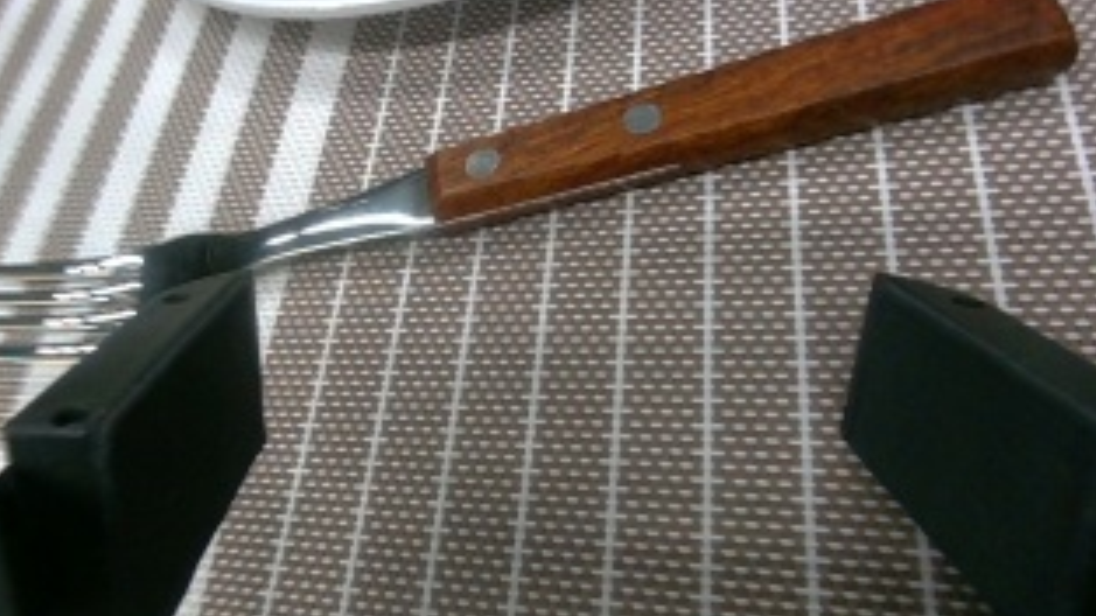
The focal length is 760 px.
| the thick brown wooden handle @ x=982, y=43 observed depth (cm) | 11.0 |
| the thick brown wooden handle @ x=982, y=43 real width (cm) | 1.5 |
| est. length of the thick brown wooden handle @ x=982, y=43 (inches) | 3.8 |
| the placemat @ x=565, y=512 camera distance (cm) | 10.8 |
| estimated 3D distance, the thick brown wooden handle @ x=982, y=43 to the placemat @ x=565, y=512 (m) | 0.091 |
